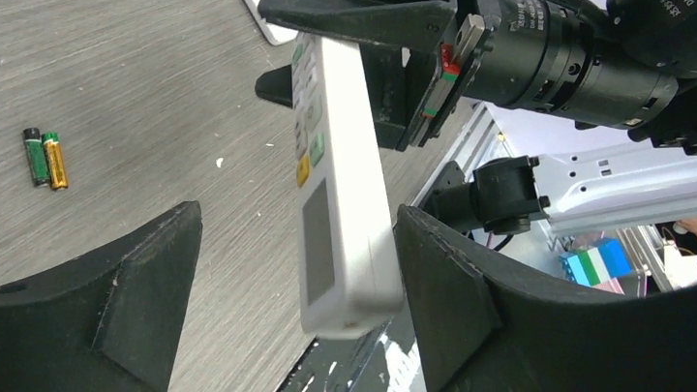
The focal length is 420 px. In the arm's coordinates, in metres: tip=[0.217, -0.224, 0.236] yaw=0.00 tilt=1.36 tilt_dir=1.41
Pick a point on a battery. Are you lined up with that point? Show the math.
Battery: at (49, 137)
Spot straight below the gripper: (296, 212)
Gap right in the image ≈ -0.070 m
Gap up in the image ≈ 0.097 m
Image right, in the arm's axes = (cos(yaw), sin(yaw)) = (cos(0.00), sin(0.00)) = (1.000, 0.000)
Image up, in the arm's axes = (-sin(yaw), cos(yaw)) = (0.000, 1.000)
Move = gap right × image right + gap up × image up = -0.070 × (1.000, 0.000) + 0.097 × (0.000, 1.000) = (-0.070, 0.097) m
Target = tip + move = (0.217, -0.224) + (-0.070, 0.097) = (0.147, -0.127) m
Length of the move = √((-0.070)² + 0.097²) = 0.120 m
Lined up (within 0.02 m)? 0.120 ≥ 0.02, so no
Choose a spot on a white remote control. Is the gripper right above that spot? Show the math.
White remote control: at (351, 294)
Spot straight below the gripper: (296, 212)
Gap right in the image ≈ -0.003 m
Gap up in the image ≈ -0.032 m
Image right, in the arm's axes = (cos(yaw), sin(yaw)) = (cos(0.00), sin(0.00)) = (1.000, 0.000)
Image up, in the arm's axes = (-sin(yaw), cos(yaw)) = (0.000, 1.000)
Move = gap right × image right + gap up × image up = -0.003 × (1.000, 0.000) + (-0.032) × (0.000, 1.000) = (-0.003, -0.032) m
Target = tip + move = (0.217, -0.224) + (-0.003, -0.032) = (0.214, -0.256) m
Length of the move = √((-0.003)² + (-0.032)²) = 0.032 m
Lined up (within 0.02 m)? 0.032 ≥ 0.02, so no
